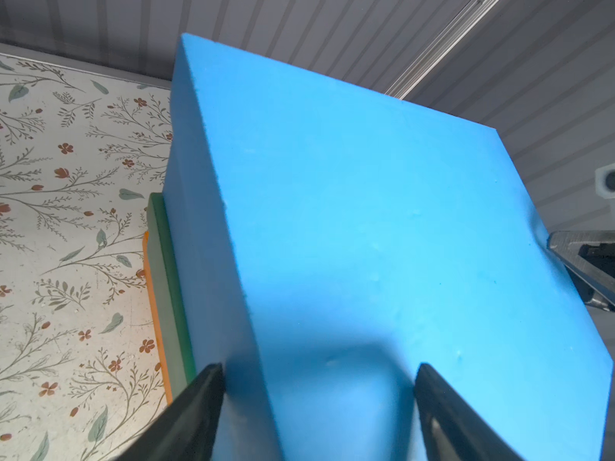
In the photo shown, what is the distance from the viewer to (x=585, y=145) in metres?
0.509

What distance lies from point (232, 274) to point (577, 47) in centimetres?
79.0

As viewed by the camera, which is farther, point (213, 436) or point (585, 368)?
point (585, 368)

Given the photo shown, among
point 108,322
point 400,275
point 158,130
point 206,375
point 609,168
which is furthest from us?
point 158,130

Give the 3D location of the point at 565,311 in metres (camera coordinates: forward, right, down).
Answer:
(0.207, 0.215, 0.063)

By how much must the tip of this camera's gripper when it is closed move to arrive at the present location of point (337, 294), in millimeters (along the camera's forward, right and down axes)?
(1, 8, -28)

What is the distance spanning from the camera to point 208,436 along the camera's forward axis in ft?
0.278

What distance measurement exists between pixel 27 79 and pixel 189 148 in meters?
0.492

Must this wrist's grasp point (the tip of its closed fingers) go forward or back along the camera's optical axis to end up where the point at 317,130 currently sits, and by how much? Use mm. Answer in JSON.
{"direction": "forward", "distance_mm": 30}

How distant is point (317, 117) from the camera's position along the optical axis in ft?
0.425

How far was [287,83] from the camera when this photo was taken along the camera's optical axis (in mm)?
128

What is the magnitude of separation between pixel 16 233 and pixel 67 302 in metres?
0.099

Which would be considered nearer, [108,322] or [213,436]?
[213,436]

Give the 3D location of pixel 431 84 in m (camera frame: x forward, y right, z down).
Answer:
(0.735, 0.362, -0.396)

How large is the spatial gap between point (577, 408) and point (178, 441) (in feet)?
0.764

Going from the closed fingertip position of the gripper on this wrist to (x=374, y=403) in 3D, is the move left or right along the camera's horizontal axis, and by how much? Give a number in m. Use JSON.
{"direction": "right", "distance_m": 0.019}

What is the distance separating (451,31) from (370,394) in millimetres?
858

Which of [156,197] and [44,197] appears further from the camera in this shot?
[44,197]

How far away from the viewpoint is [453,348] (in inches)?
4.59

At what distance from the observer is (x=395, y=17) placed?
58.3 cm

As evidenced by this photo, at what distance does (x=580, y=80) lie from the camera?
0.502 meters

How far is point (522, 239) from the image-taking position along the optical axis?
214 mm

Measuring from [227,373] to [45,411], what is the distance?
33.6 cm

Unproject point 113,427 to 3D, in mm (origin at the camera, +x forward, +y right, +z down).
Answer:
(305, -223, 212)

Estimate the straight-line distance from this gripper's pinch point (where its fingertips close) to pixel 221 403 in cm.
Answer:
3.6

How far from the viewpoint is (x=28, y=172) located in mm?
353

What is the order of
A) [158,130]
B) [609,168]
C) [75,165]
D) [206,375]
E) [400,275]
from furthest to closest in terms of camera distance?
[158,130]
[75,165]
[609,168]
[400,275]
[206,375]
